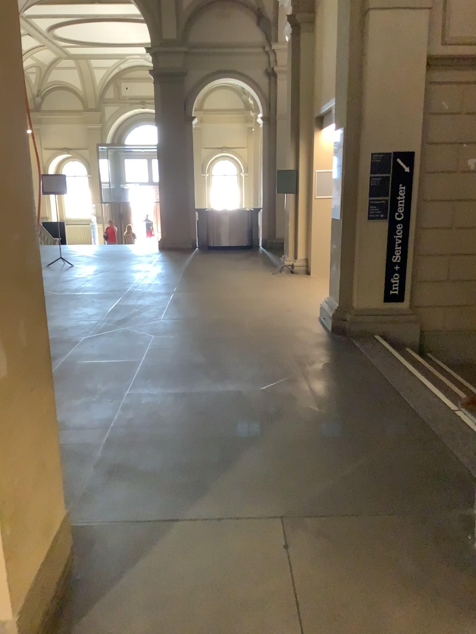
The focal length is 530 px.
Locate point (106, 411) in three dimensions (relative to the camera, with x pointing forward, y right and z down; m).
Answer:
(3.66, -0.90, 0.70)

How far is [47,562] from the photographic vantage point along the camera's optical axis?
1916mm

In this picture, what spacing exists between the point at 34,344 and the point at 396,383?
303 cm

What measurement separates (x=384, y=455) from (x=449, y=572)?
0.93 m

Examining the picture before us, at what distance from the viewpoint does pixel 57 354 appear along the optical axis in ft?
16.0

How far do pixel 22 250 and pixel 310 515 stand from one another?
5.73 feet

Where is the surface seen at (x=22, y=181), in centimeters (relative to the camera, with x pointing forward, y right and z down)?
(171, -69, -42)

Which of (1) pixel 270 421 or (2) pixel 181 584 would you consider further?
(1) pixel 270 421

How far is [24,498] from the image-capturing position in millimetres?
1723

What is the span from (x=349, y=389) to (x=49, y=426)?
2555 mm

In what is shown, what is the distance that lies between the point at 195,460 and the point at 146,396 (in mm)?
1048

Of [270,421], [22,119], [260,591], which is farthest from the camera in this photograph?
[270,421]

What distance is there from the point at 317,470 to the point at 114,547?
1.15 meters

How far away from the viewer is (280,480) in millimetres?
2781

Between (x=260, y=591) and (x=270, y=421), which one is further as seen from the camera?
(x=270, y=421)

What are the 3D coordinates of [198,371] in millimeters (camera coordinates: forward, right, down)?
(4426, -324, 516)

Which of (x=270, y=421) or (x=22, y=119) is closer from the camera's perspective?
(x=22, y=119)

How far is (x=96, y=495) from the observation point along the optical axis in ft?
8.73

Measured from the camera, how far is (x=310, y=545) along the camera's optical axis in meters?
2.29

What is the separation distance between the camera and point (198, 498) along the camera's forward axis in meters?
2.64

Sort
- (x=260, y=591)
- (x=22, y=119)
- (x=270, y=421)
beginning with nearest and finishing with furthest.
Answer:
(x=22, y=119) → (x=260, y=591) → (x=270, y=421)

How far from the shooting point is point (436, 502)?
2.58m

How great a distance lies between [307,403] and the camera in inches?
148
